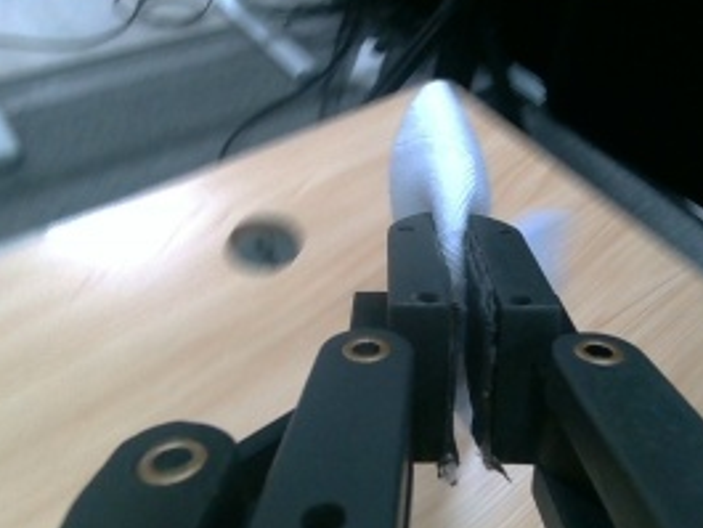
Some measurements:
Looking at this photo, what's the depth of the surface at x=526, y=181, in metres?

0.461 m

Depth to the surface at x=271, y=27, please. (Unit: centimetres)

192.0 cm

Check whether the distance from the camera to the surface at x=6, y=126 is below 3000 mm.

yes

